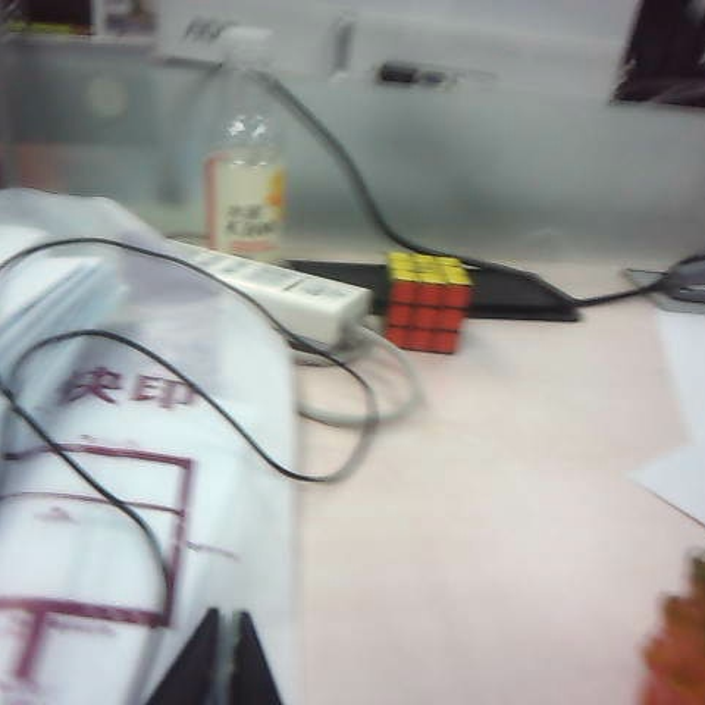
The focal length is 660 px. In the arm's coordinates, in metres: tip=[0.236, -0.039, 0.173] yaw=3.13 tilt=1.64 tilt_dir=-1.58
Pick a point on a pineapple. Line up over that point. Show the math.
Pineapple: pixel (699, 633)
Going straight down, the gripper lands: below the image
Error right in the image: about 0.139 m
Error up in the image: about 0.083 m
Image right, in the arm's axes = (cos(yaw), sin(yaw)) = (cos(3.13), sin(3.13)) = (-1.000, 0.012)
Image up, in the arm's axes = (-sin(yaw), cos(yaw)) = (-0.012, -1.000)
Move = error right * image right + error up * image up = 0.139 * (-1.000, 0.012) + 0.083 * (-0.012, -1.000) = (-0.140, -0.081) m
Target = tip + move = (0.236, -0.039) + (-0.140, -0.081) = (0.096, -0.120) m
Distance to move = sqrt((-0.140)^2 + (-0.081)^2) = 0.162 m
Lined up to begin with (within 0.02 m)? 0.162 >= 0.02, so no
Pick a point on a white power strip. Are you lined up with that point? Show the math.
White power strip: pixel (281, 288)
Going straight down, the gripper lands: below the image
Error right in the image: about 0.001 m
Error up in the image: about 0.385 m
Image right, in the arm's axes = (cos(yaw), sin(yaw)) = (cos(3.13), sin(3.13)) = (-1.000, 0.012)
Image up, in the arm's axes = (-sin(yaw), cos(yaw)) = (-0.012, -1.000)
Move = error right * image right + error up * image up = 0.001 * (-1.000, 0.012) + 0.385 * (-0.012, -1.000) = (-0.006, -0.385) m
Target = tip + move = (0.236, -0.039) + (-0.006, -0.385) = (0.230, -0.424) m
Distance to move = sqrt((-0.006)^2 + (-0.385)^2) = 0.385 m
Lined up (within 0.02 m)? 0.385 >= 0.02, so no
